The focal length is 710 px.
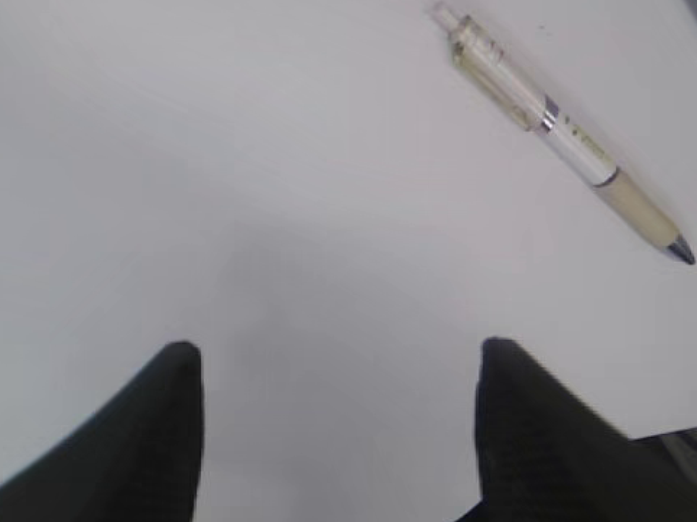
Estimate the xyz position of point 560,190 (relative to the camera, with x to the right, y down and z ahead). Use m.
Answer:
(0.085, -0.029, 0.289)

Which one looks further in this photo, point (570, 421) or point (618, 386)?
point (618, 386)

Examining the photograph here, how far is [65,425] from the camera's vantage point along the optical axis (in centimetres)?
27.1

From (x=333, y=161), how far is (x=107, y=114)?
8.3 centimetres

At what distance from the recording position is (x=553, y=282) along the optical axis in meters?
0.298

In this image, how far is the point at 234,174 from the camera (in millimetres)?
262

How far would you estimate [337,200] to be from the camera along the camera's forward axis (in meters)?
0.272

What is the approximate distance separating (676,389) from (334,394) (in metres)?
0.150

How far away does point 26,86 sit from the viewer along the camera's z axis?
0.790 feet

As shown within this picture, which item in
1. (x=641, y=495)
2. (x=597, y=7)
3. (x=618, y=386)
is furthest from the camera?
(x=618, y=386)

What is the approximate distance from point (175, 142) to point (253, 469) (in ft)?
0.434

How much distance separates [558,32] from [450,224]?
86mm

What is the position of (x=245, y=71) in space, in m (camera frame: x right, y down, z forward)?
(-0.038, -0.069, 0.254)

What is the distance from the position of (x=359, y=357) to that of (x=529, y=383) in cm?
18.8

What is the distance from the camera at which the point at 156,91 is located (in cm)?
25.0

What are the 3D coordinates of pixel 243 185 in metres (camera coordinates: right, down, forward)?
(-0.039, -0.028, 0.263)

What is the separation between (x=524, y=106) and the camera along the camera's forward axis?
0.269 m

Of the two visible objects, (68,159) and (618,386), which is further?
(618,386)

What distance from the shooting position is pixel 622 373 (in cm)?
31.4

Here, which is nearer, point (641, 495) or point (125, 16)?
point (641, 495)

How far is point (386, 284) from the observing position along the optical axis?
284 millimetres

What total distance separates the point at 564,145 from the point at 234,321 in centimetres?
14.5

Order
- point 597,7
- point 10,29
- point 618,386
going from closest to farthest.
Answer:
point 10,29 → point 597,7 → point 618,386
